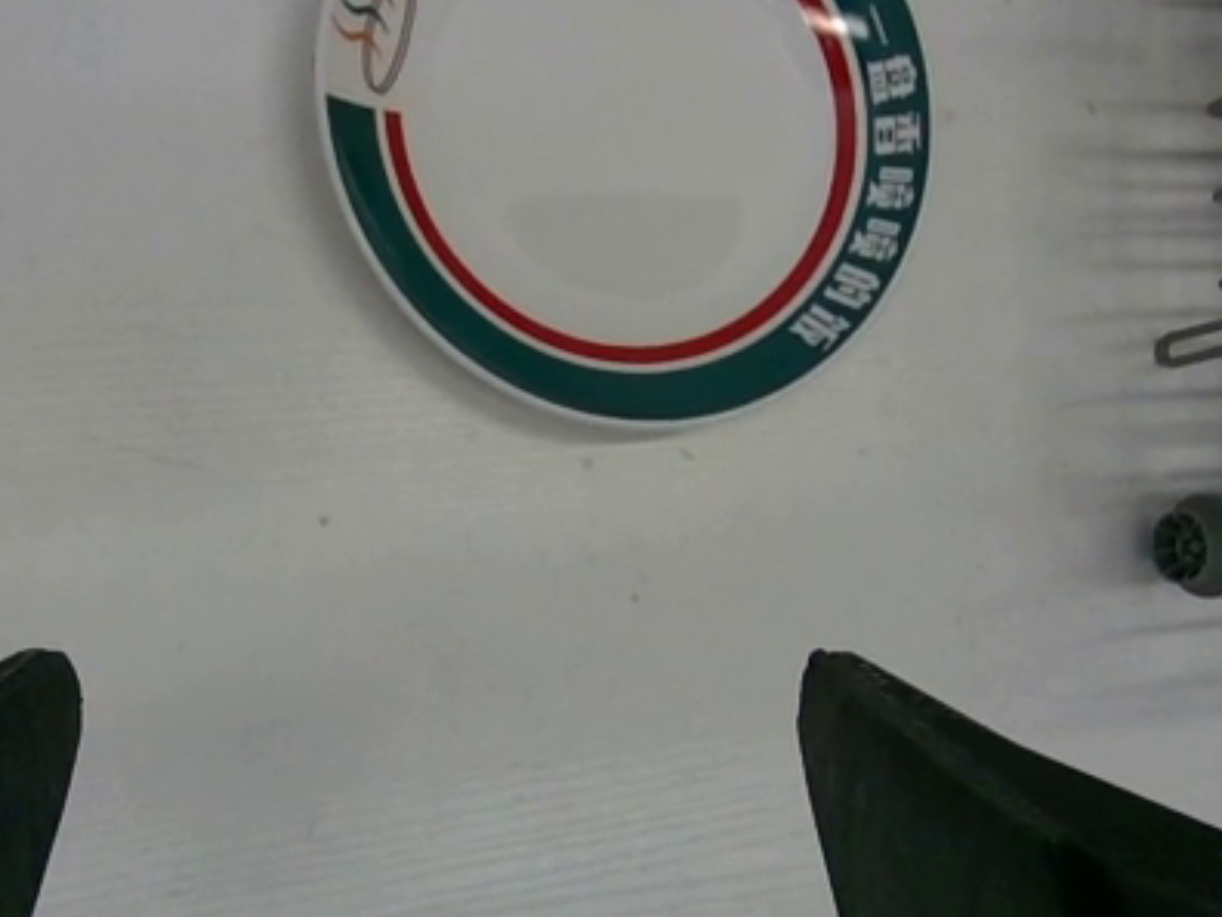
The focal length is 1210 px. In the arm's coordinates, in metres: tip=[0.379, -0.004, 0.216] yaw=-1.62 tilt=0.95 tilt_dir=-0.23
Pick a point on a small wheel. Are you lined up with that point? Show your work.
Small wheel: at (1198, 544)
Where the gripper would land if lowered vertically: (289, 630)
Offset right in the image: about 0.301 m
Offset up in the image: about 0.025 m
Image right, in the arm's axes = (cos(yaw), sin(yaw)) = (cos(-1.62), sin(-1.62)) = (-0.049, -0.999)
Image up, in the arm's axes = (-sin(yaw), cos(yaw)) = (0.999, -0.049)
Move = offset right * image right + offset up * image up = 0.301 * (-0.049, -0.999) + 0.025 * (0.999, -0.049) = (0.010, -0.302) m
Target = tip + move = (0.379, -0.004) + (0.010, -0.302) = (0.389, -0.306) m
Length of the move = sqrt(0.010^2 + (-0.302)^2) = 0.302 m
Lined up (within 0.02 m)? 0.302 >= 0.02, so no
